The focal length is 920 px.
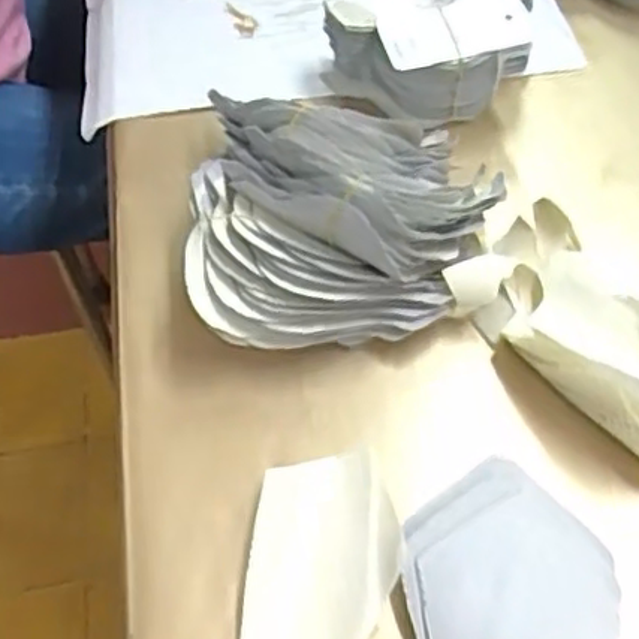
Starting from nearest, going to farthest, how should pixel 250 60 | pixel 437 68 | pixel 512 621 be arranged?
1. pixel 512 621
2. pixel 437 68
3. pixel 250 60

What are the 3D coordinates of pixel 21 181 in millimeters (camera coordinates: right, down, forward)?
(-260, -122, 821)

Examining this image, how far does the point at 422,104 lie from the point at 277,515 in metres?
0.302

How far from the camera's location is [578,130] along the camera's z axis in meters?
0.634

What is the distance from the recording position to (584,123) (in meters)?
0.639

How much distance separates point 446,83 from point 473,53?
2.6 cm

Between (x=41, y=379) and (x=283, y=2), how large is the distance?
30.69 inches

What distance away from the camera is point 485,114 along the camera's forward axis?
644 millimetres

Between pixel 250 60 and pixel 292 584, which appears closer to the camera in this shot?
pixel 292 584

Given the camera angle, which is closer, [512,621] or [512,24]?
[512,621]

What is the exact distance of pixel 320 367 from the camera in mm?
534

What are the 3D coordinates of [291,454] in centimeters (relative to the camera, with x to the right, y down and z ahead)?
(-1.5, 7.3, 50.9)

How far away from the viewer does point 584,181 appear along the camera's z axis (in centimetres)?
61.4

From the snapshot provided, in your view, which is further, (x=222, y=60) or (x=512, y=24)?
(x=222, y=60)

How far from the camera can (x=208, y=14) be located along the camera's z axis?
0.718 metres

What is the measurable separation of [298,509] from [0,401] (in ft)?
3.137

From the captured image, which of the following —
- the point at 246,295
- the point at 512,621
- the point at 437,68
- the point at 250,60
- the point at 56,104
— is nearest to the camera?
the point at 512,621

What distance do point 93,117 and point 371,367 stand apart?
0.942 ft

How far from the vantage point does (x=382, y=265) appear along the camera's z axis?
20.75 inches

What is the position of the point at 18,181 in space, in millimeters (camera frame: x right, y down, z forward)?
(-263, -122, 821)

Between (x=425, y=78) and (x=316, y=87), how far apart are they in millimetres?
108

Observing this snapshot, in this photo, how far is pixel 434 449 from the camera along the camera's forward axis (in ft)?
1.672

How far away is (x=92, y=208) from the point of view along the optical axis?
84.9 centimetres
